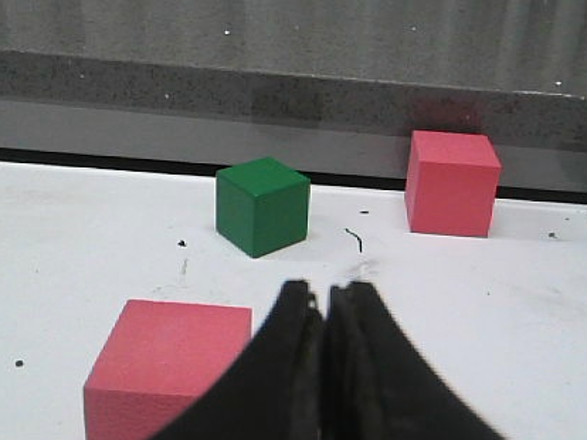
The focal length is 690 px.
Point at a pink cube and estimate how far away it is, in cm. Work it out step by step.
Pixel: (455, 168)
Opposite edges: (449, 233), (457, 134)
Span in pixels = √((457 - 449)² + (233 - 134)²) = 99 px
Physical span ≈ 7.8 cm
Depth = focal length · physical span / span in pixels = 690 · 7.8 / 99 = 54.4 cm
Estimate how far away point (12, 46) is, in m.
0.561
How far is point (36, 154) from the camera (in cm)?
59.7
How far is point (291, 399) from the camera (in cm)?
7.9
